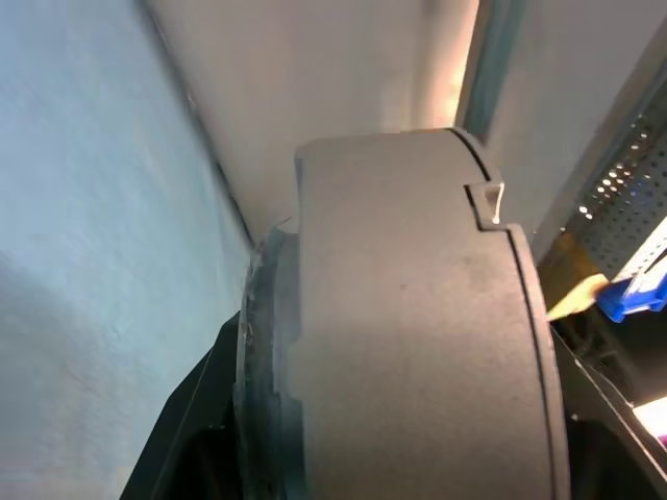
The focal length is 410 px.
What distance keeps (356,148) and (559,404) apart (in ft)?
0.178

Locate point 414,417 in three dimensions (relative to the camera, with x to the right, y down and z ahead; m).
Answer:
(0.012, 0.023, 0.060)

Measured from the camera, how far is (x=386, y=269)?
0.213 feet

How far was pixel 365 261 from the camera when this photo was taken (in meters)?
0.065

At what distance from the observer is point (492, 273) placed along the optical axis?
6.5cm

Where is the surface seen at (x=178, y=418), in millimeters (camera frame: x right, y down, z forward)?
(-25, 26, 65)

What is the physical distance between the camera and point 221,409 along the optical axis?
0.065m

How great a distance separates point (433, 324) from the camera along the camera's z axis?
0.204 ft

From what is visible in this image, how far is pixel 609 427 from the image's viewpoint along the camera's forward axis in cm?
6.2

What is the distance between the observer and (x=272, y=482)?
6.5cm

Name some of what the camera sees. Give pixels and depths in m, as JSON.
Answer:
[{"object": "lid", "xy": [538, 314], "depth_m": 0.063}]

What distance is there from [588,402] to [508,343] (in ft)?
0.060

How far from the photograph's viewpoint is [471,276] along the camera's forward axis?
6.4 centimetres
